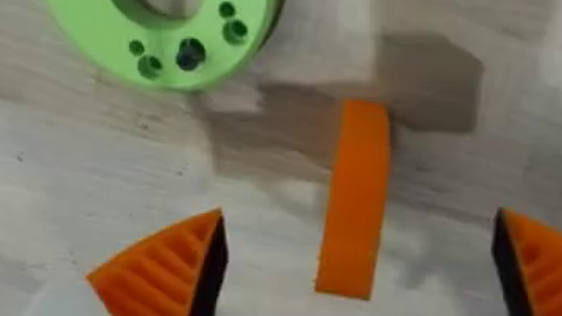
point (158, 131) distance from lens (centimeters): 27.2
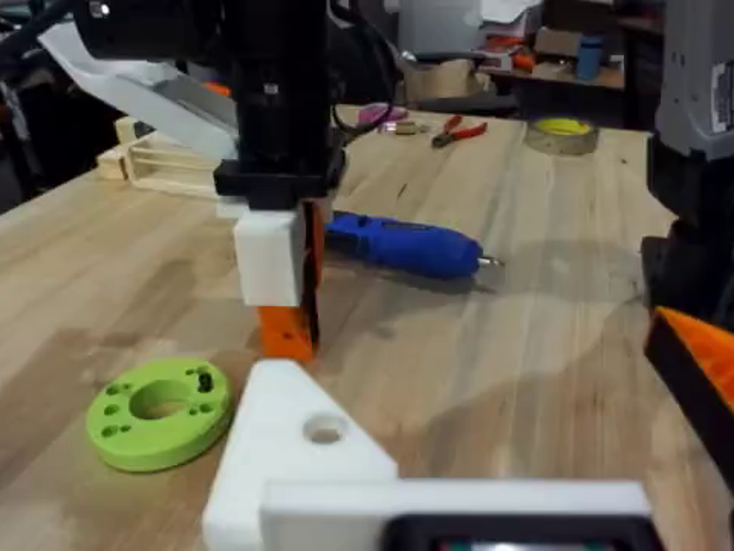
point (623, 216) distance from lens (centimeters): 62.0
